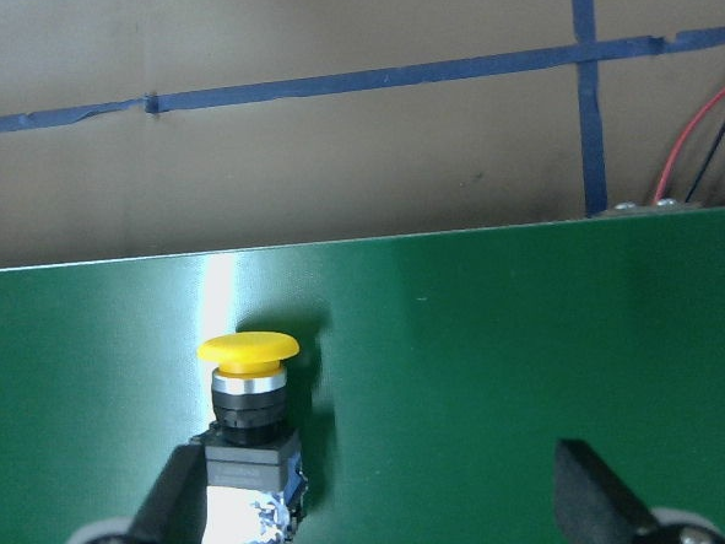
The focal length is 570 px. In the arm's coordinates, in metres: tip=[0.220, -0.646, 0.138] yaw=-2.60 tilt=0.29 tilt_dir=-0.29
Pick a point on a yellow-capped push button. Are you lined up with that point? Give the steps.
Yellow-capped push button: pixel (252, 354)
Going straight down, the gripper lands at: (400, 410)
Error right in the image ≈ -0.056 m
Error up in the image ≈ 0.024 m
Image right, in the arm's axes = (cos(yaw), sin(yaw)) = (cos(-2.60), sin(-2.60)) = (-0.857, -0.516)
Image up, in the arm's axes = (-sin(yaw), cos(yaw)) = (0.516, -0.857)
Move = error right * image right + error up * image up = -0.056 * (-0.857, -0.516) + 0.024 * (0.516, -0.857) = (0.060, 0.008) m
Target = tip + move = (0.220, -0.646) + (0.060, 0.008) = (0.280, -0.638) m
Length of the move = sqrt(0.060^2 + 0.008^2) = 0.061 m
Lined up (within 0.02 m)? 0.061 >= 0.02, so no
